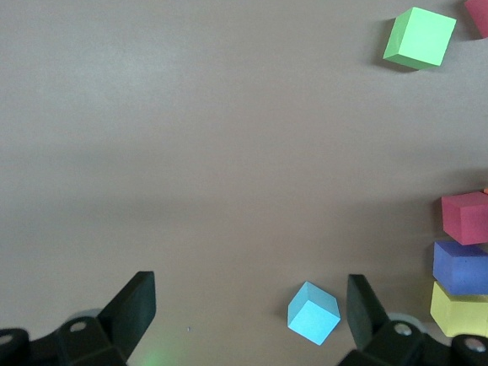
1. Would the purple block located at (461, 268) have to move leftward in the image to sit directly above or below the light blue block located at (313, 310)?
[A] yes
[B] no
A
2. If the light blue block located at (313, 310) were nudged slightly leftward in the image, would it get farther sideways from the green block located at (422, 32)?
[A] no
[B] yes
B
